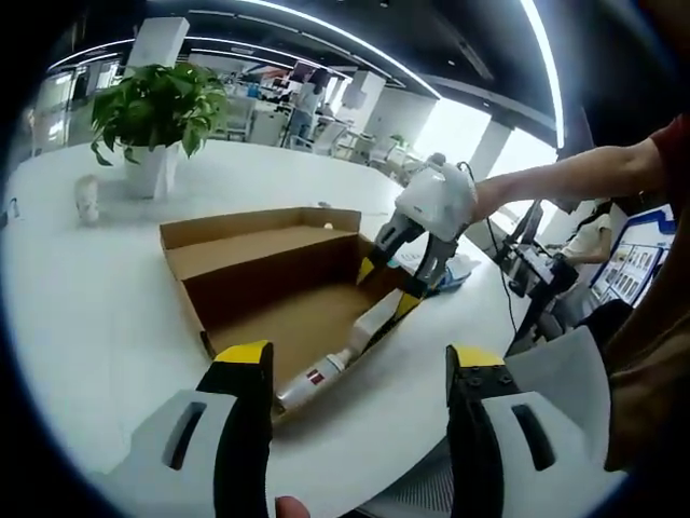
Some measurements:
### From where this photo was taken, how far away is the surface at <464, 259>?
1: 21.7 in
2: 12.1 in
1

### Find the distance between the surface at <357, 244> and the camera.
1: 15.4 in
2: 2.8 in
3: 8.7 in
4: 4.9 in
1

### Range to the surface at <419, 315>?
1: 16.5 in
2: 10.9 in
1

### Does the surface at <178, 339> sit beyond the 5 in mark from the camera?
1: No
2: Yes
2

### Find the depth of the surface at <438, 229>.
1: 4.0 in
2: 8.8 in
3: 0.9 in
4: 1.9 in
2

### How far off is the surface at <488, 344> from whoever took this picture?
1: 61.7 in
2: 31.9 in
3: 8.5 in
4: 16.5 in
4

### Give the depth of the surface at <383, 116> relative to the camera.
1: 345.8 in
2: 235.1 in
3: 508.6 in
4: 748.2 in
2

